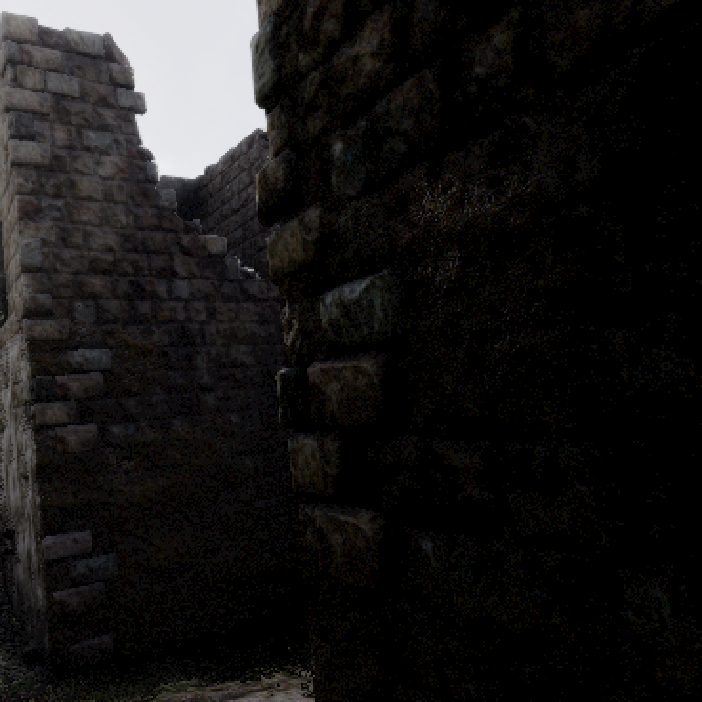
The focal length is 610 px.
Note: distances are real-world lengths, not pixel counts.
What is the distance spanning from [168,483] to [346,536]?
7.80 metres

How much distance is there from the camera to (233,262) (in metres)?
11.5

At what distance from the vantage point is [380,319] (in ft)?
9.83

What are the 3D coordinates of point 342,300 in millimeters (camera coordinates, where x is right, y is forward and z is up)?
(-59, 3268, 263)

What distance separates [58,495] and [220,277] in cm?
473

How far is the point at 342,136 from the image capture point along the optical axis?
3.32m

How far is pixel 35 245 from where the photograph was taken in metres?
9.46

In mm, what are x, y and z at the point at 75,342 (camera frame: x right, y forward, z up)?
(-4508, 9677, 128)

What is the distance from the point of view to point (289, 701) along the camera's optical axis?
8.14m

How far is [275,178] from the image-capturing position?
3758mm

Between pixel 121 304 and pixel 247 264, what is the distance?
529cm

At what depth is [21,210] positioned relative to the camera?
31.0ft

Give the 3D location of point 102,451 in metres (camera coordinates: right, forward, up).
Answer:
(-4.11, 9.72, -1.65)

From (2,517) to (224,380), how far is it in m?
6.41

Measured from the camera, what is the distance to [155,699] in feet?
26.3

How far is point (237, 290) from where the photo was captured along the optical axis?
455 inches

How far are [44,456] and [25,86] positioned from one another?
5.89m
